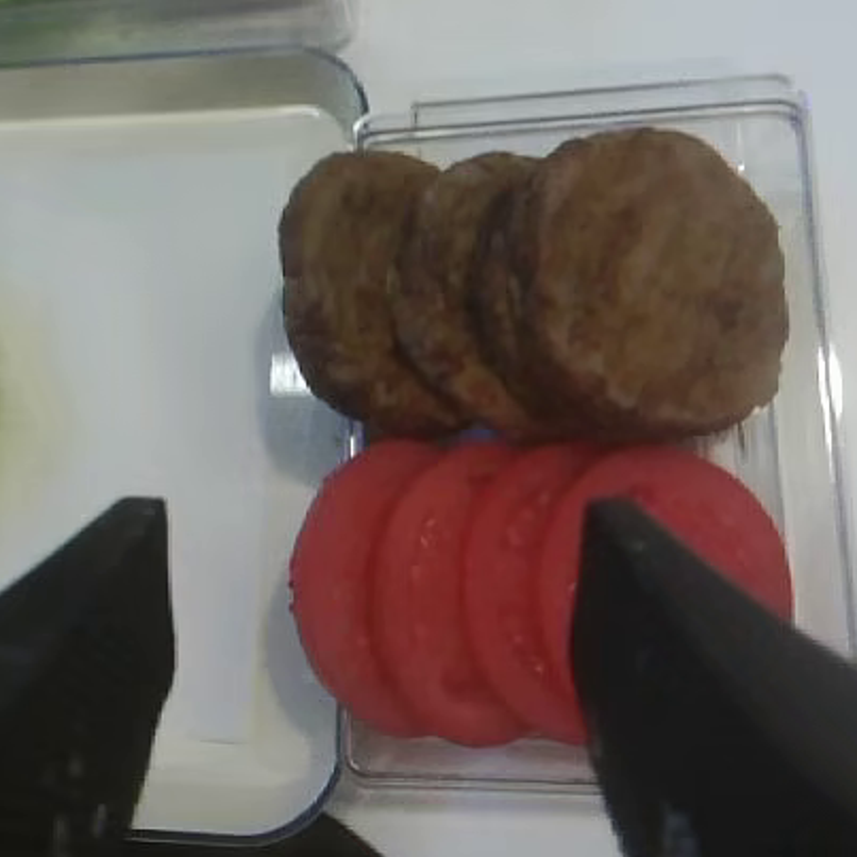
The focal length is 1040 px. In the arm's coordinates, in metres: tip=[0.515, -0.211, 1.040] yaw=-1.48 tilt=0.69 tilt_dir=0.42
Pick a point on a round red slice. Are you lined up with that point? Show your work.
Round red slice: pixel (419, 560)
Going straight down, the gripper lands at: (527, 616)
Gap right in the image ~ -0.028 m
Gap up in the image ~ 0.015 m
Image right, in the arm's axes = (cos(yaw), sin(yaw)) = (cos(-1.48), sin(-1.48)) = (0.091, -0.996)
Image up, in the arm's axes = (-sin(yaw), cos(yaw)) = (0.996, 0.091)
Move = gap right * image right + gap up * image up = -0.028 * (0.091, -0.996) + 0.015 * (0.996, 0.091) = (0.012, 0.029) m
Target = tip + move = (0.515, -0.211) + (0.012, 0.029) = (0.527, -0.182) m
Distance to move = sqrt(0.012**2 + 0.029**2) = 0.031 m
Lined up (within 0.02 m)? 0.031 >= 0.02, so no
